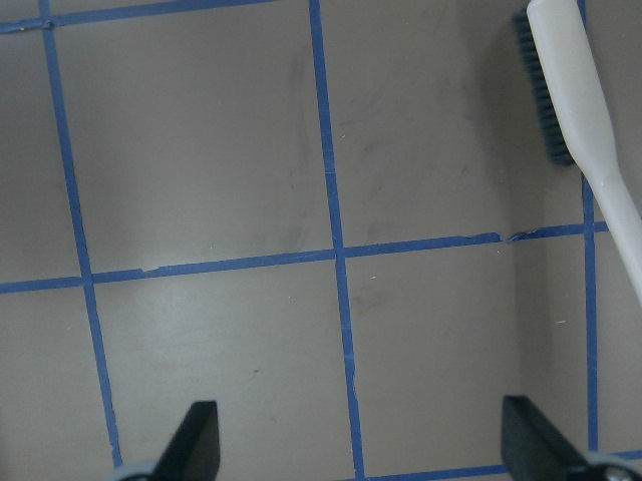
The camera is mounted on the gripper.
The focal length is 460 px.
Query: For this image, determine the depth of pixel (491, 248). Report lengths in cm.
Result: The camera is 44.3 cm from pixel (491, 248).
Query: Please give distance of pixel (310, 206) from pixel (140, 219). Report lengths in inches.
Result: They're about 6.4 in apart.
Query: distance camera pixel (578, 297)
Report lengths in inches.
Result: The camera is 17.7 in from pixel (578, 297).
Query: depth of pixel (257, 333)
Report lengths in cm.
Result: I'd estimate 45.6 cm.
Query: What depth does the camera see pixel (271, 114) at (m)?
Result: Around 0.427 m.
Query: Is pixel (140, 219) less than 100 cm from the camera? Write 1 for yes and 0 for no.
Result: 1
